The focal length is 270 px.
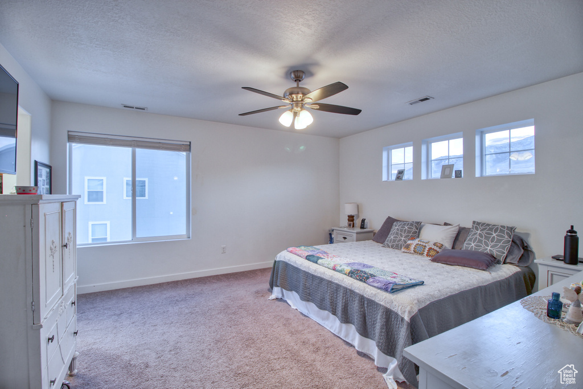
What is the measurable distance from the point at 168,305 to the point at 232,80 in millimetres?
2611

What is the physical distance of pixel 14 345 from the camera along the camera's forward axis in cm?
126

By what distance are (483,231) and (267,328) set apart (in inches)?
103

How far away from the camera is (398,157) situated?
448 cm

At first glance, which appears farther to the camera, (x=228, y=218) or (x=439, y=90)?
(x=228, y=218)

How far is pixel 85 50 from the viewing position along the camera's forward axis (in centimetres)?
216

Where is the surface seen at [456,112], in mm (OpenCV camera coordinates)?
(2154, -1071, 3543)

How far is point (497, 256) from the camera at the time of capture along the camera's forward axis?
2.82 metres

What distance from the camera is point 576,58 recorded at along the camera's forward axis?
230 centimetres

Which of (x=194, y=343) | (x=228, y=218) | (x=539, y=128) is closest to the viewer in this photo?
(x=194, y=343)

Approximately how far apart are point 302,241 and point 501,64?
12.5ft

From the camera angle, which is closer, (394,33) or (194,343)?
(394,33)

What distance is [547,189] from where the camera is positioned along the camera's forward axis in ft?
9.13

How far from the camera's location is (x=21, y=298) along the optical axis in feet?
4.14

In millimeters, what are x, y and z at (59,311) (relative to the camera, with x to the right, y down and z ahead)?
(-1369, 689, 1600)

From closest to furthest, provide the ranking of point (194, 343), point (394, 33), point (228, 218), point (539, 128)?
point (394, 33) → point (194, 343) → point (539, 128) → point (228, 218)

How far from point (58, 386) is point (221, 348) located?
1055mm

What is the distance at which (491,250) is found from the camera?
9.48ft

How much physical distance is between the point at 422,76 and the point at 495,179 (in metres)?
1.60

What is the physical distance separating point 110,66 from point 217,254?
9.46ft

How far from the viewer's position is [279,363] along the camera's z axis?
6.80ft

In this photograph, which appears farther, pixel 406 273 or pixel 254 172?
pixel 254 172

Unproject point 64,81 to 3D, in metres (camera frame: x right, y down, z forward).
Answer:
(-2.31, -1.15, 2.75)
